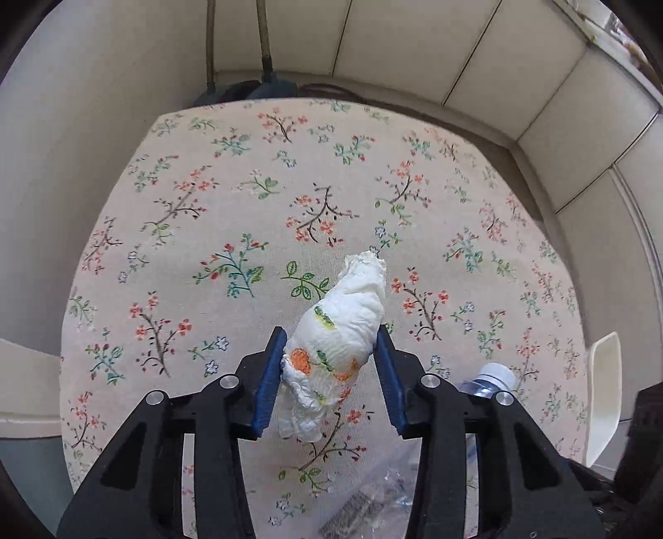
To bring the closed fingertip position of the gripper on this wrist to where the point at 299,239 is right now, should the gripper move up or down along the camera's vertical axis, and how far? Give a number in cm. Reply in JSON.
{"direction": "up", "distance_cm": 5.9}

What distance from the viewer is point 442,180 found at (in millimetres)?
248

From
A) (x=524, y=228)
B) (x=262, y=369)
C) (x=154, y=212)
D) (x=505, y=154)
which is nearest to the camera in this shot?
(x=262, y=369)

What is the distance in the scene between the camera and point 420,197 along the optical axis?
22.9 cm

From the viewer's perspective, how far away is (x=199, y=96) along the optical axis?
53.0 centimetres

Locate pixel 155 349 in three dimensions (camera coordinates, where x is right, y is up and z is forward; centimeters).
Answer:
(-12.4, -5.5, 14.3)

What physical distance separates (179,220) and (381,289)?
0.169 meters

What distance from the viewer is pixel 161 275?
162mm

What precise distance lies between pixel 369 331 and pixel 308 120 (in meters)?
0.231

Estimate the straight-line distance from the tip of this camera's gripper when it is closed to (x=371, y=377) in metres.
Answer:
0.060

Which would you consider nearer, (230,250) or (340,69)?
(230,250)

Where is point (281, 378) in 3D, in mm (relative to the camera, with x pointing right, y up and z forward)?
(-21, -44, 98)

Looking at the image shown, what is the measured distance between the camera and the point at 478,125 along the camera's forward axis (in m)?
0.780

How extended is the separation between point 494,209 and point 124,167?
604mm

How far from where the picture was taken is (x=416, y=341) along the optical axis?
183 millimetres

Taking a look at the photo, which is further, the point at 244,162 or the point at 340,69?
the point at 340,69

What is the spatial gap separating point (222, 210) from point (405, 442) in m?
0.227

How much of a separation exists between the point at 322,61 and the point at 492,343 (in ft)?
2.749

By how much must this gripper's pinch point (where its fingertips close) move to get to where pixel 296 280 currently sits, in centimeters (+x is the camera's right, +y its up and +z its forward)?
(-2.4, 2.9, 4.9)

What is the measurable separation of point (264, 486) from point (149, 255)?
0.625 ft

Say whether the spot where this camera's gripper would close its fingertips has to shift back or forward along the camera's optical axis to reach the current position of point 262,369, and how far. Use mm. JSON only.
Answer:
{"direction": "back", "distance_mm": 46}

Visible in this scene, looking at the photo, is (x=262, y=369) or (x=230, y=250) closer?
(x=262, y=369)

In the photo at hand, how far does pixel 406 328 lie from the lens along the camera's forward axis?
0.185 metres

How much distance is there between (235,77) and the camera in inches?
24.35

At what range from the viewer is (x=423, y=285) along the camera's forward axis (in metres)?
0.201

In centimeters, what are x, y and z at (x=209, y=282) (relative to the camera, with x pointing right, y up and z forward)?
(-8.7, -0.8, 16.9)

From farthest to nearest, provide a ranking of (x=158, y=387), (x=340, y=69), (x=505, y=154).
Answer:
(x=505, y=154), (x=340, y=69), (x=158, y=387)
